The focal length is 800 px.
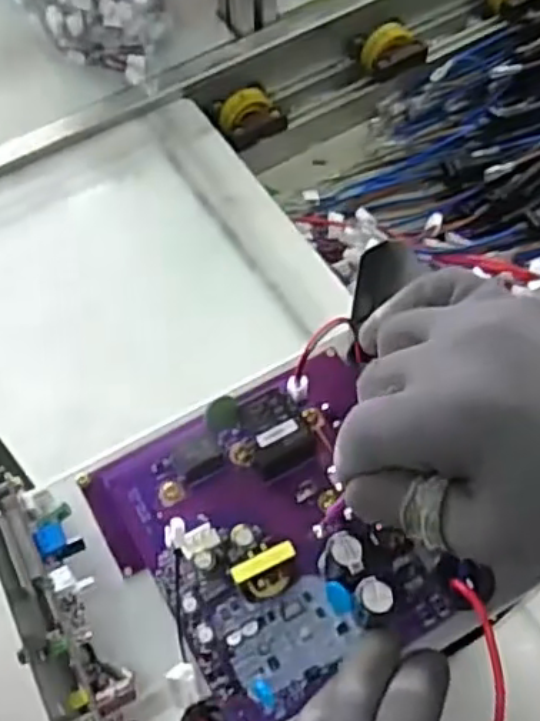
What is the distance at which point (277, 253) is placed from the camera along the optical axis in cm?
59.1

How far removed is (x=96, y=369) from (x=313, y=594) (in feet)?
0.908

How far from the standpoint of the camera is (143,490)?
350mm

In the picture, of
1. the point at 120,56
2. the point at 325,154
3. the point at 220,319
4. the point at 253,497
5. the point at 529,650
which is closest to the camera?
the point at 253,497

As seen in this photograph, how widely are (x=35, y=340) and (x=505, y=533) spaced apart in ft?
1.274

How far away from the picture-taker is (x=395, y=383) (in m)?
0.278

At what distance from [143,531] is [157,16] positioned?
48.4 cm

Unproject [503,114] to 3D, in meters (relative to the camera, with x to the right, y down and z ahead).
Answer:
(0.196, -0.206, 0.684)

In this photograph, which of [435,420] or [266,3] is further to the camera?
[266,3]

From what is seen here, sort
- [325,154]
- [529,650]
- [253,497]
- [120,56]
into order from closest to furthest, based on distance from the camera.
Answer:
[253,497] < [529,650] < [120,56] < [325,154]

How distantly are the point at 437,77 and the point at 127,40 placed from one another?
0.271m

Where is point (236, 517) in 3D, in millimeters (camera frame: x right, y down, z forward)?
(-15, 68, 344)

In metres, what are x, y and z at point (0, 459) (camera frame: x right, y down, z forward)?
(-0.113, 0.042, 0.335)

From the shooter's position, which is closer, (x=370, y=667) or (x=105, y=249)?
(x=370, y=667)

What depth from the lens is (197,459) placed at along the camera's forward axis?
1.125 feet

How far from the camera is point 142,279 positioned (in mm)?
589

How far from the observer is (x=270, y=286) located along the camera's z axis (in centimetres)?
57.6

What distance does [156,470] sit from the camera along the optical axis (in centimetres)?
35.5

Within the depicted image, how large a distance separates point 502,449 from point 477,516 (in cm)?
2.7

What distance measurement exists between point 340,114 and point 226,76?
0.110 m

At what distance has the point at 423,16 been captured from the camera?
2.546 ft

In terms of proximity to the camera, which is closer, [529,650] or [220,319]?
[529,650]

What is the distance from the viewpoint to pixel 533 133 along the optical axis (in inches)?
27.96
